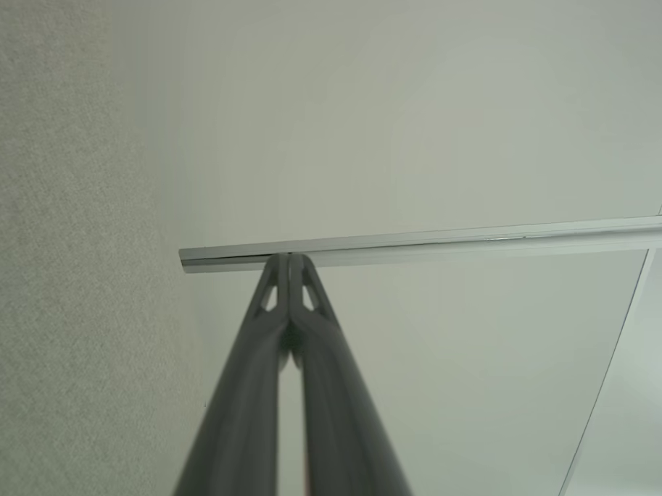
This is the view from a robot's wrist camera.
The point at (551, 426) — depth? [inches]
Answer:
about 35.3 in
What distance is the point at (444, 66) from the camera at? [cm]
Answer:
about 57.0 cm
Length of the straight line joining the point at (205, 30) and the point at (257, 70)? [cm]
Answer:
about 9.8 cm
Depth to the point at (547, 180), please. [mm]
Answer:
about 650 mm
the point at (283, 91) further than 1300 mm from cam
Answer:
no
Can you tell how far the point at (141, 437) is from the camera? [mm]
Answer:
about 284 mm
